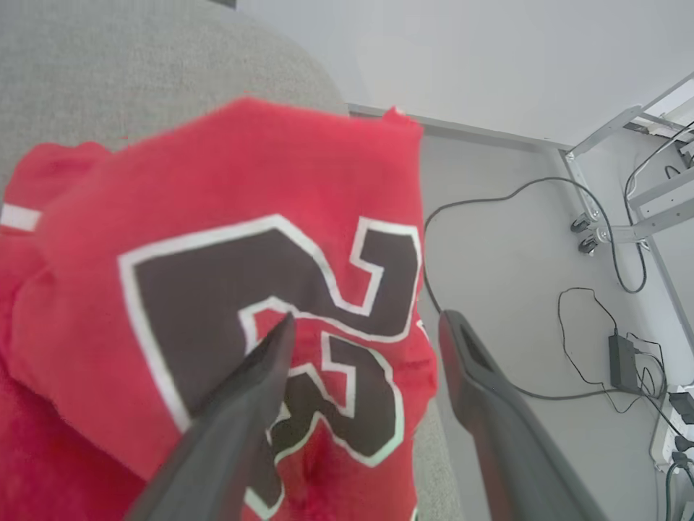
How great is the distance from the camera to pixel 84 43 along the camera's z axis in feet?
0.707

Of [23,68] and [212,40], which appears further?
[212,40]

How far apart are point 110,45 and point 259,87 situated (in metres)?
0.096

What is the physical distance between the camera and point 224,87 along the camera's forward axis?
252 millimetres

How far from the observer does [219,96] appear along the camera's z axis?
24.5cm

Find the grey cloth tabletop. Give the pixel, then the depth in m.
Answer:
[77,65], 0.206 m

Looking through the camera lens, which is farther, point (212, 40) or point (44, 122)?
point (212, 40)

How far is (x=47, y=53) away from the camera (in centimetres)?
20.1

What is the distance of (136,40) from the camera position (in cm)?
23.5

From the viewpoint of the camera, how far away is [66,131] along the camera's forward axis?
0.614 feet

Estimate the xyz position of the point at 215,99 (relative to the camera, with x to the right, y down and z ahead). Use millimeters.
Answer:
(-89, -109, 241)

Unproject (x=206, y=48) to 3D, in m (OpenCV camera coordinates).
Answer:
(-0.104, -0.157, 0.262)

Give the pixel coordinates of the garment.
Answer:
[222, 180]

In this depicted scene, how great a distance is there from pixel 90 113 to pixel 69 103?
0.012m

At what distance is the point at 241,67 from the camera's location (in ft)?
0.887

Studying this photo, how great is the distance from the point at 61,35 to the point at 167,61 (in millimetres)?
59

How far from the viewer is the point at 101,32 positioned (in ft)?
0.739
